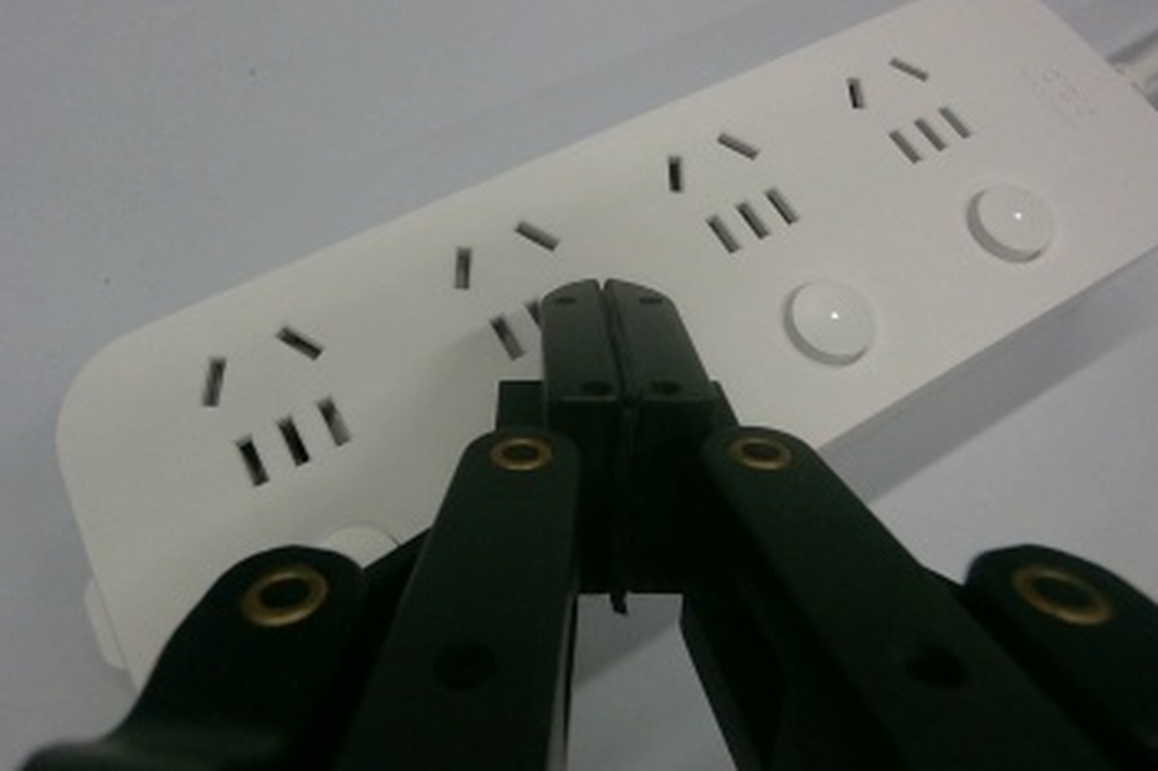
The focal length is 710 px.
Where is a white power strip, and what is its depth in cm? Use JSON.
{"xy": [867, 205], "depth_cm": 12.8}
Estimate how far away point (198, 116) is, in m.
0.165
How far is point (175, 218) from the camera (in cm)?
15.3
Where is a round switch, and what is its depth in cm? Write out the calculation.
Pixel: (828, 316)
Endpoints: (785, 323), (874, 323)
Apparent span = 874 - 785 = 89 px
Real span ≈ 1.5 cm
Depth = focal length · real span / apparent span = 710 · 1.5 / 89 = 12.0 cm
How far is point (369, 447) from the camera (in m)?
0.106
